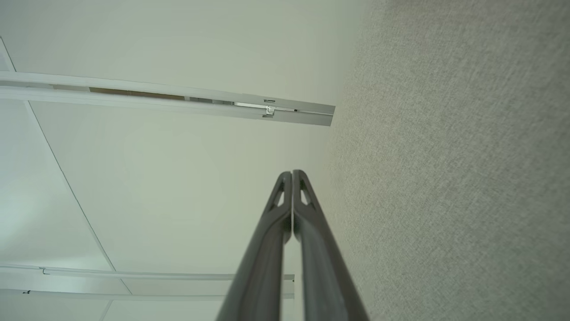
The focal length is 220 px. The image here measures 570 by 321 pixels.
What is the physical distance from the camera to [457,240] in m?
0.147

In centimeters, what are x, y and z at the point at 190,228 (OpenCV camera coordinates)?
(-44.9, 31.9, 102.6)

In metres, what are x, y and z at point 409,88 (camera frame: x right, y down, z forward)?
(0.116, -0.068, 0.204)

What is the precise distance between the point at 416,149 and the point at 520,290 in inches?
4.43

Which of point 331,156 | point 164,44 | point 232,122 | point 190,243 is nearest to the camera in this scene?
point 331,156

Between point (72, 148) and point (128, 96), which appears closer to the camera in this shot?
point (128, 96)

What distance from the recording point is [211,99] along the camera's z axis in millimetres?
696

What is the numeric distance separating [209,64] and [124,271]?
4.094 ft

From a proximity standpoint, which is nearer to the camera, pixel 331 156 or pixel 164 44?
pixel 331 156

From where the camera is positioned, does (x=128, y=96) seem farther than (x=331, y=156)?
Yes

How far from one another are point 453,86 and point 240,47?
1.940 ft

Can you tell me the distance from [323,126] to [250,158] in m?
0.296

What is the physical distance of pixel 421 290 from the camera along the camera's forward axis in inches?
6.86

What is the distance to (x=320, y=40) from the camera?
0.623 meters

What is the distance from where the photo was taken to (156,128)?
2.422 feet

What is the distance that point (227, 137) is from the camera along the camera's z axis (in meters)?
0.774

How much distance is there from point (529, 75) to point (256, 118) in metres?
0.680

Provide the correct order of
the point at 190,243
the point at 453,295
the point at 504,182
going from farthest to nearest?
the point at 190,243
the point at 453,295
the point at 504,182

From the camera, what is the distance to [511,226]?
11.7 centimetres

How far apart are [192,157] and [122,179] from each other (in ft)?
1.013

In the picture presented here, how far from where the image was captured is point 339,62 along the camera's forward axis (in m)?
0.660

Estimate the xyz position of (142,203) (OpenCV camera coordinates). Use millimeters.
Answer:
(-608, 180, 919)

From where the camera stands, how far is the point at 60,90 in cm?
64.1
